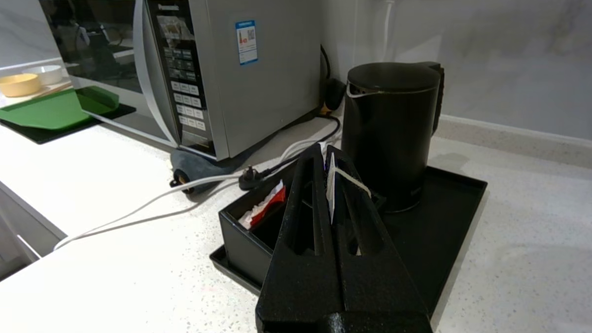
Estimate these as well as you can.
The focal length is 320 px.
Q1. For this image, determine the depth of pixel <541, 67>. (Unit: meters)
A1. approximately 0.526 m

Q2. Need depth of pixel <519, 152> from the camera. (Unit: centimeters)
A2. approximately 58.4 cm

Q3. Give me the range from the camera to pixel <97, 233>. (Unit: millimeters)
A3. approximately 443 mm

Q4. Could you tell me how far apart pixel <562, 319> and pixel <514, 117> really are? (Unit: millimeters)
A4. approximately 382 mm

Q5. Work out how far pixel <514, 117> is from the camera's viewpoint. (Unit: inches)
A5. approximately 22.8 in

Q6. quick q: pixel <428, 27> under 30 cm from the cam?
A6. no

